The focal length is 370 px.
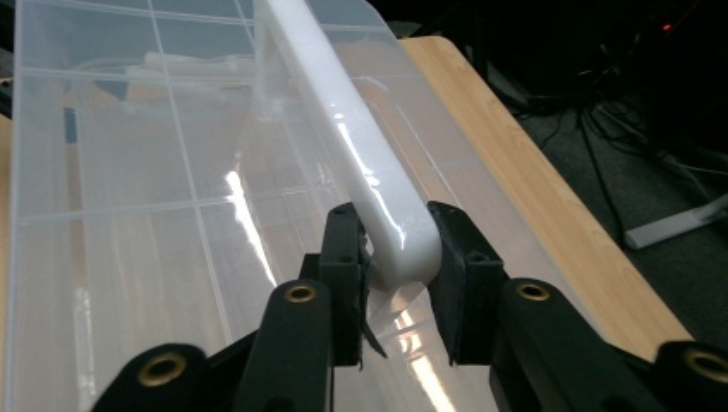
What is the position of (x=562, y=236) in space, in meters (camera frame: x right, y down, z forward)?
(0.215, 0.031, 0.400)

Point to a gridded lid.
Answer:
(129, 172)

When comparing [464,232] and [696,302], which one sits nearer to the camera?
[464,232]

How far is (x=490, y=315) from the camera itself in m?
0.07

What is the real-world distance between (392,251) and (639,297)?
1.327 ft

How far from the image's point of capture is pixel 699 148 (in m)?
1.58

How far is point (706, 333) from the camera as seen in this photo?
1.13 metres

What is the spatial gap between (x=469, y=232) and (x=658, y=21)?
1950 mm

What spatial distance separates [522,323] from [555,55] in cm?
162.1

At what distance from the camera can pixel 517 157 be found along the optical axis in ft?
1.49

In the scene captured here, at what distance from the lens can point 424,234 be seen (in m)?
0.09

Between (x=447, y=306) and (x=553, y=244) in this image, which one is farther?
(x=553, y=244)

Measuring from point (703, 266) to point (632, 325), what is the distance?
1286 mm

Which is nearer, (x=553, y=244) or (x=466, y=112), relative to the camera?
(x=553, y=244)

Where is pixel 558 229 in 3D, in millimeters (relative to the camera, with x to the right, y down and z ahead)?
(214, 24, 405)

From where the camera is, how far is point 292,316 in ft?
0.20

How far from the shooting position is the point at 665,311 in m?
0.37

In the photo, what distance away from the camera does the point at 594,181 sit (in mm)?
1411
